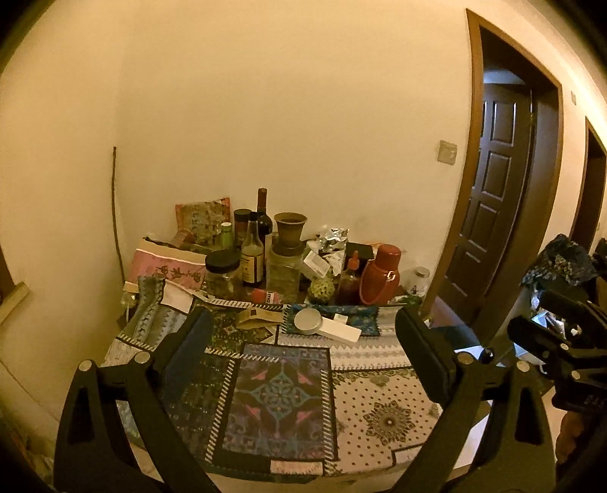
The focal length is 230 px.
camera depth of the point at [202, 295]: 22.4 inches
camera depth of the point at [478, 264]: 56.2 inches
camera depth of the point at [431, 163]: 29.8 inches
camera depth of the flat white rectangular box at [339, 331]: 21.4 inches
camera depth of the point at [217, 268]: 21.0 inches
